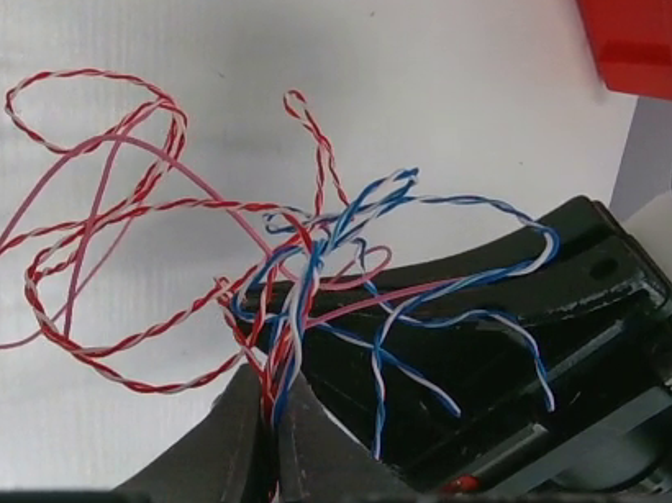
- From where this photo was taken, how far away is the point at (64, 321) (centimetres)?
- From the viewpoint of this photo, the point at (64, 321) is 23.4 cm away.
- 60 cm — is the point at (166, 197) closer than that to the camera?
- Yes
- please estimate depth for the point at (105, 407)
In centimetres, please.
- In this image, the depth of the point at (105, 407) is roughly 25.9 cm.
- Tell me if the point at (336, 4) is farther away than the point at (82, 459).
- Yes
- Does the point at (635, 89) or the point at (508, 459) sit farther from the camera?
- Between the point at (635, 89) and the point at (508, 459), the object deeper in the scene is the point at (635, 89).
